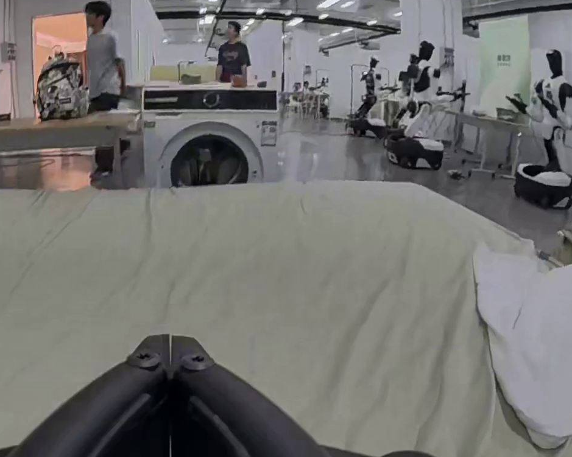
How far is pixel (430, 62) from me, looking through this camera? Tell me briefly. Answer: Roughly 4.05 m.
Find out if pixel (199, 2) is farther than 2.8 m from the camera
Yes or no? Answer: yes
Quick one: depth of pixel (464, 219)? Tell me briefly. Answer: Pixel (464, 219) sits about 0.85 m away.
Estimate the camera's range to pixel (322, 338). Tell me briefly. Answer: About 0.42 m from the camera.
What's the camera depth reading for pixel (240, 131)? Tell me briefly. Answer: That's 1.44 m.
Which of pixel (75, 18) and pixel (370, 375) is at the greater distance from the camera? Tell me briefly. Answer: Probably pixel (75, 18).
